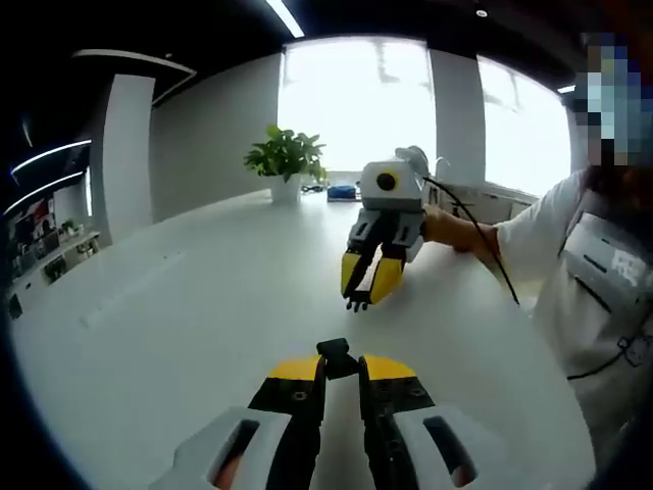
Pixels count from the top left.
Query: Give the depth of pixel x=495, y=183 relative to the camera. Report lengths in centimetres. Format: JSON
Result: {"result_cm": 191.4}
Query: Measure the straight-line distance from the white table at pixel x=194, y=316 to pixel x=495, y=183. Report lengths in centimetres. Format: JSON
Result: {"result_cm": 280.0}
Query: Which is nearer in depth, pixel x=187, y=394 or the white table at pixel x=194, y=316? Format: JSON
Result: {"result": "pixel x=187, y=394"}
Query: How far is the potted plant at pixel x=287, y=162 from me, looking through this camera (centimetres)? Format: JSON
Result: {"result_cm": 85.0}
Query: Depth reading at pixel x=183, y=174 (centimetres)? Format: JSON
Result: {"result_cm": 266.4}
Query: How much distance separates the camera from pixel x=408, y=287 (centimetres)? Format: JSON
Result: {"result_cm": 27.1}
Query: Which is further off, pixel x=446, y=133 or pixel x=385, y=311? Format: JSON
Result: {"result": "pixel x=446, y=133"}
